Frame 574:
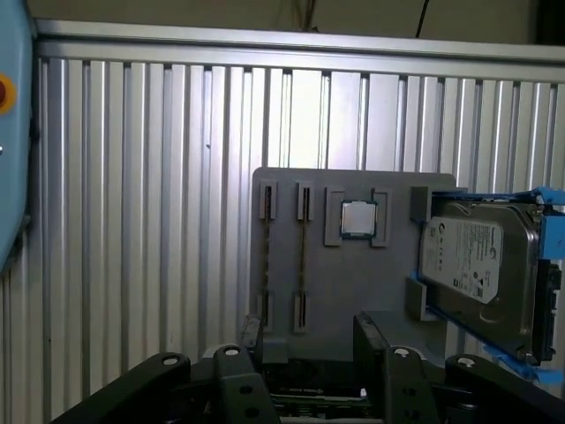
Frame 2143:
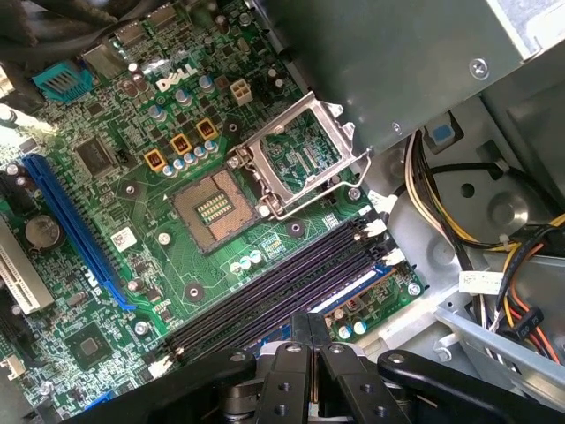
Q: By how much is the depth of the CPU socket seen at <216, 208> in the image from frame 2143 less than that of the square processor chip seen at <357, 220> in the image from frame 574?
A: 12.2 centimeters
